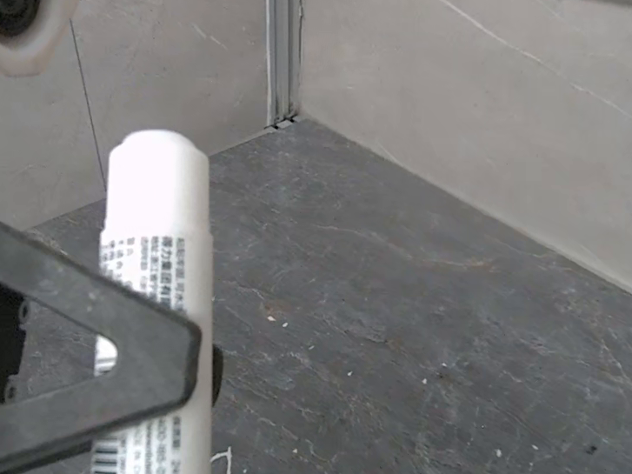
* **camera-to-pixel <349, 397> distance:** 441 mm
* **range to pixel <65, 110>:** 666 mm
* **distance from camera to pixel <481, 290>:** 540 mm
